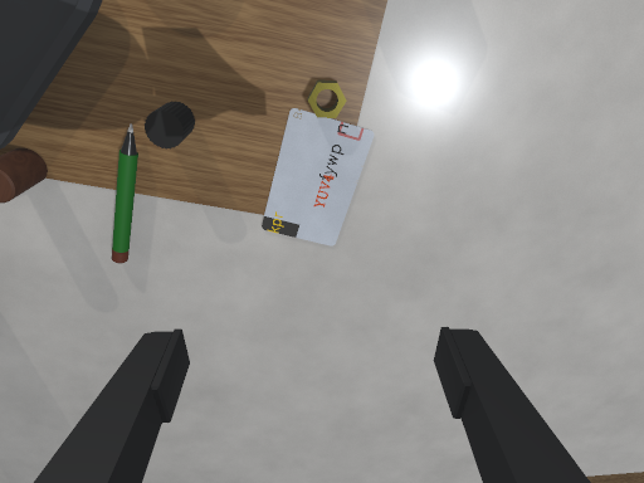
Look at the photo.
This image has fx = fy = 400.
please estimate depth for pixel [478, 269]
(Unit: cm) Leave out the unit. 30.1
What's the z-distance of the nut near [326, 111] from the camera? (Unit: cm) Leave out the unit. 23.1
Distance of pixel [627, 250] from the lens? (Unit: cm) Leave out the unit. 29.7
